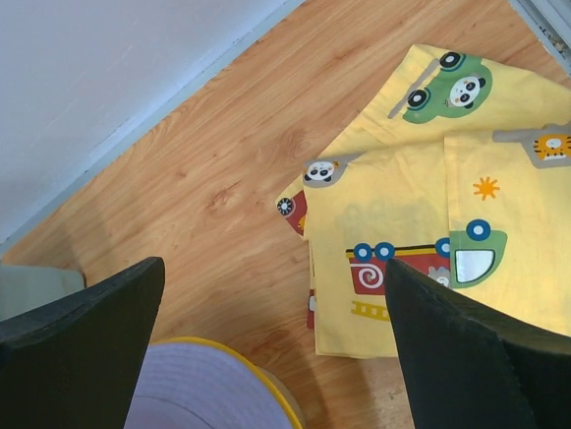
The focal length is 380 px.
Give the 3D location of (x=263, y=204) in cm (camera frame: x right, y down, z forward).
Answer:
(-2.5, -1.2, 44.5)

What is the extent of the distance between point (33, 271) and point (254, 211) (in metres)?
0.306

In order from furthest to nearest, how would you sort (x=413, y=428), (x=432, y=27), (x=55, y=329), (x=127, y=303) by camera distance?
1. (x=432, y=27)
2. (x=413, y=428)
3. (x=127, y=303)
4. (x=55, y=329)

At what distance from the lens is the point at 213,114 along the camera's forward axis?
49.0 cm

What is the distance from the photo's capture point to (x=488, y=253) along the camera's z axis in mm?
318

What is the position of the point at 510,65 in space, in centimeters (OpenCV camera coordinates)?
(20.4, -13.5, 34.2)

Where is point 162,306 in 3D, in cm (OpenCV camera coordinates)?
(-16.0, 12.0, 49.7)

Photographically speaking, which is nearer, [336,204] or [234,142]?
[336,204]

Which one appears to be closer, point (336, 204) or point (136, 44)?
point (336, 204)

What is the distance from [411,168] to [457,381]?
28.9 centimetres

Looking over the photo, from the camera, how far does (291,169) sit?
434mm

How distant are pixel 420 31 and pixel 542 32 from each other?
0.355 ft

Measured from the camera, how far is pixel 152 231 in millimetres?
518

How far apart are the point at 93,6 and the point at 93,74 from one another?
0.091 m

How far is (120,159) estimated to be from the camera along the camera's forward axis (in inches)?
22.02

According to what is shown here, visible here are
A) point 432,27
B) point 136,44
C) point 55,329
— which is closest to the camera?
point 55,329

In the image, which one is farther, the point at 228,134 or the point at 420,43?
the point at 228,134

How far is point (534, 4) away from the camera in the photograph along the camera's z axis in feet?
1.174

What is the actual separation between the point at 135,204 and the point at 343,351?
34.7 centimetres

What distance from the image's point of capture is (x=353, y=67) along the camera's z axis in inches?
16.21

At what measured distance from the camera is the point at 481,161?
0.314 metres

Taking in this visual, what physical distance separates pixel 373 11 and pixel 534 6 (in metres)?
0.151

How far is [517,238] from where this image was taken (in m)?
0.307
